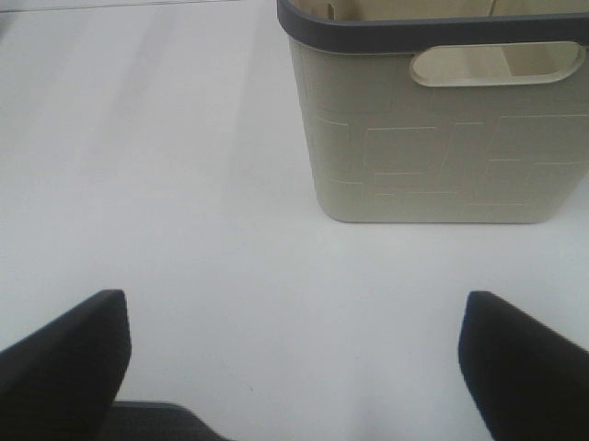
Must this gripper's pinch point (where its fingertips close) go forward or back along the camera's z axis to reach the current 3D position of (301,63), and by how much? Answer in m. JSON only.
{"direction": "forward", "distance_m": 0.104}

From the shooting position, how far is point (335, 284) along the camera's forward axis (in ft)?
1.07

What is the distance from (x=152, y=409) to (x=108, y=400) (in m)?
0.20

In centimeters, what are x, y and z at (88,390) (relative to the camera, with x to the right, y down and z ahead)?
(-4.4, 4.0, 9.9)

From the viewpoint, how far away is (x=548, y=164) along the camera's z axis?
27.0 centimetres

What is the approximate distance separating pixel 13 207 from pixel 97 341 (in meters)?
0.35

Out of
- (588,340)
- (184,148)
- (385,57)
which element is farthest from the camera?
(184,148)

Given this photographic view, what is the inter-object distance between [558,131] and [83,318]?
0.796 ft

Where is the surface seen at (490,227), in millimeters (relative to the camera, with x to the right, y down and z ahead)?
(144, 17, 341)

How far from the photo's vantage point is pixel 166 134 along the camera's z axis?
43.5cm

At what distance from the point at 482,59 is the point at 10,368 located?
0.49 metres

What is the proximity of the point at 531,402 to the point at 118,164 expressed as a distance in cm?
39.2

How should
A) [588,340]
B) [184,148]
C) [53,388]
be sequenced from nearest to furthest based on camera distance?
[53,388], [588,340], [184,148]

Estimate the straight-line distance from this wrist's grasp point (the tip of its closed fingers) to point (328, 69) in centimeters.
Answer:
13.7

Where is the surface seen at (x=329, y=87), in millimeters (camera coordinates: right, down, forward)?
(17, -58, 229)

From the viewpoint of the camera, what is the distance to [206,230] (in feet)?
1.20

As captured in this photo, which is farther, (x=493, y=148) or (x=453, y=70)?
(x=453, y=70)

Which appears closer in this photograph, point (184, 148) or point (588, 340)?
point (588, 340)

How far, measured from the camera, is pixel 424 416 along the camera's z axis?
0.888 feet

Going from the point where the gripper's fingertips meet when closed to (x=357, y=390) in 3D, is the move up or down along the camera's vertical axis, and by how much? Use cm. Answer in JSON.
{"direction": "down", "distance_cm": 8.2}

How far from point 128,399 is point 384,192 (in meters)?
0.21

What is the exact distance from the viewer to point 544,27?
0.18 meters

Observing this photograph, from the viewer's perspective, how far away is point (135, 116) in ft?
1.49

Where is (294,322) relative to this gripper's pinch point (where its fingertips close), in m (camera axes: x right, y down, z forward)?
(-0.001, 0.048, 0.192)

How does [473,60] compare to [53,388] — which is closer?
[53,388]

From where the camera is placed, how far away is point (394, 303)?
0.31m

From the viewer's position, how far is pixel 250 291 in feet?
1.08
